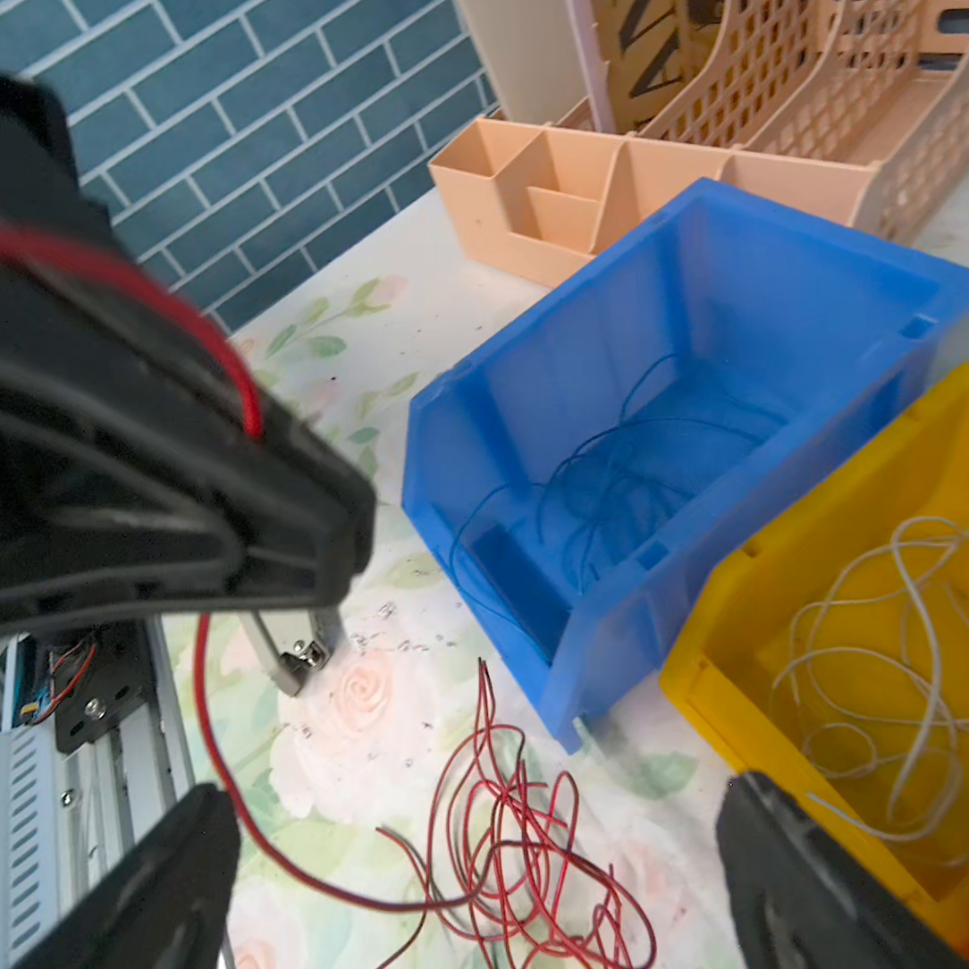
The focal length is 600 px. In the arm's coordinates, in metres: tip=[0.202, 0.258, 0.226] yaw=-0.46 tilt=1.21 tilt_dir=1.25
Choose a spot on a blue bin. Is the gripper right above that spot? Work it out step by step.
Blue bin: pixel (712, 365)
Where the gripper would land: (634, 942)
Offset right in the image ≈ 0.101 m
Offset up in the image ≈ 0.279 m
Image right, in the arm's axes = (cos(yaw), sin(yaw)) = (cos(-0.46), sin(-0.46)) = (0.896, -0.444)
Image up, in the arm's axes = (-sin(yaw), cos(yaw)) = (0.444, 0.896)
Move = offset right × image right + offset up × image up = 0.101 × (0.896, -0.444) + 0.279 × (0.444, 0.896) = (0.214, 0.205) m
Goal = tip + move = (0.202, 0.258) + (0.214, 0.205) = (0.416, 0.463) m
Length of the move = √(0.214² + 0.205²) = 0.296 m
Lined up (within 0.02 m)? 0.296 ≥ 0.02, so no
